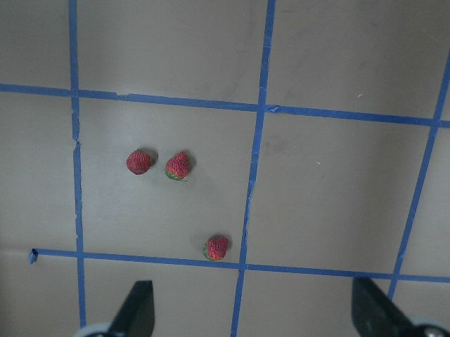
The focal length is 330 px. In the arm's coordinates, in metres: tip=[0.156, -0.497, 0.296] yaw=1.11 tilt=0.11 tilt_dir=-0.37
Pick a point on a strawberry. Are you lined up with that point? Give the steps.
Strawberry: pixel (177, 168)
Going straight down, the gripper lands at: (234, 166)
Gap right in the picture ≈ -0.074 m
Gap up in the picture ≈ 0.006 m
Picture right, in the arm's axes = (cos(yaw), sin(yaw)) = (cos(1.11), sin(1.11)) = (0.445, 0.896)
Picture up, in the arm's axes = (-sin(yaw), cos(yaw)) = (-0.896, 0.445)
Move = gap right × picture right + gap up × picture up = -0.074 × (0.445, 0.896) + 0.006 × (-0.896, 0.445) = (-0.038, -0.064) m
New position = tip + move = (0.156, -0.497) + (-0.038, -0.064) = (0.118, -0.561) m
Distance to move = √((-0.038)² + (-0.064)²) = 0.074 m
Lined up (within 0.02 m)? 0.074 ≥ 0.02, so no
